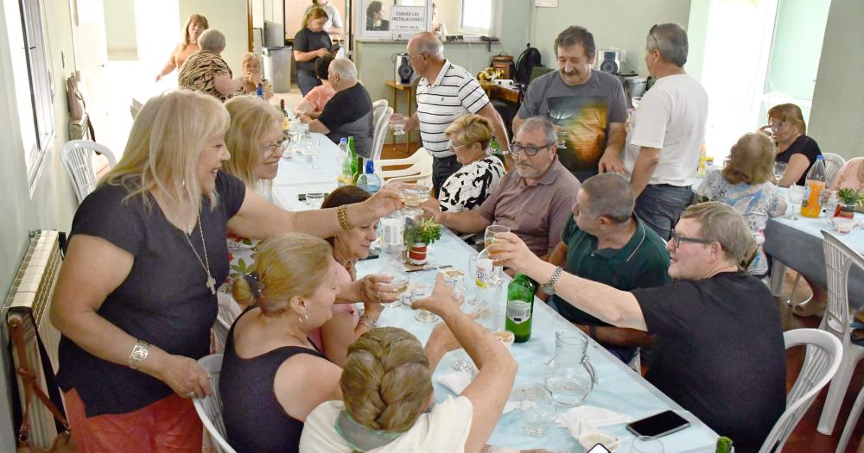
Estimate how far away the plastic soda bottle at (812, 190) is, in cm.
394.7
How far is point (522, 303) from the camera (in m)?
2.27
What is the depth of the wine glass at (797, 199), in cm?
415.0
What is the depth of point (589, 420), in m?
1.83
